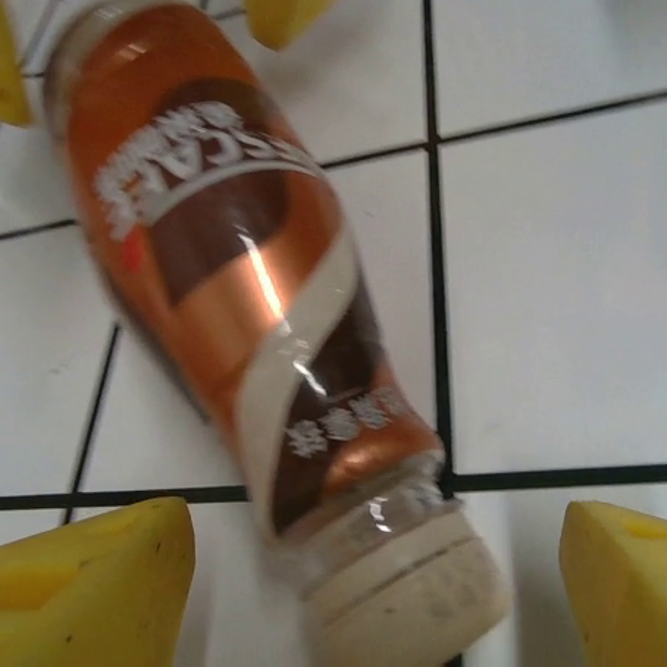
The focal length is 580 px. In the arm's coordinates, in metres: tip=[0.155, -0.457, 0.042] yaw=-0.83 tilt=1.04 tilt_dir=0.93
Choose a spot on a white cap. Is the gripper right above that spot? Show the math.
White cap: at (417, 600)
Where the gripper would land: (378, 531)
Offset right in the image ≈ 0.005 m
Offset up in the image ≈ -0.010 m
Image right, in the arm's axes = (cos(yaw), sin(yaw)) = (cos(-0.83), sin(-0.83)) = (0.675, -0.738)
Image up, in the arm's axes = (-sin(yaw), cos(yaw)) = (0.738, 0.675)
Move = offset right × image right + offset up × image up = 0.005 × (0.675, -0.738) + (-0.010) × (0.738, 0.675) = (-0.004, -0.010) m
Target = tip + move = (0.155, -0.457) + (-0.004, -0.010) = (0.151, -0.467) m
Length of the move = √((-0.004)² + (-0.010)²) = 0.011 m
Lined up (within 0.02 m)? 0.011 < 0.02, so yes
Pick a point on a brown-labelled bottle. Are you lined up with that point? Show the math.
Brown-labelled bottle: at (221, 240)
Where the gripper would land: (378, 531)
Offset right in the image ≈ -0.024 m
Offset up in the image ≈ 0.049 m
Image right, in the arm's axes = (cos(yaw), sin(yaw)) = (cos(-0.83), sin(-0.83)) = (0.675, -0.738)
Image up, in the arm's axes = (-sin(yaw), cos(yaw)) = (0.738, 0.675)
Move = offset right × image right + offset up × image up = -0.024 × (0.675, -0.738) + 0.049 × (0.738, 0.675) = (0.020, 0.051) m
Target = tip + move = (0.155, -0.457) + (0.020, 0.051) = (0.175, -0.406) m
Length of the move = √(0.020² + 0.051²) = 0.055 m
Lined up (within 0.02 m)? 0.055 ≥ 0.02, so no
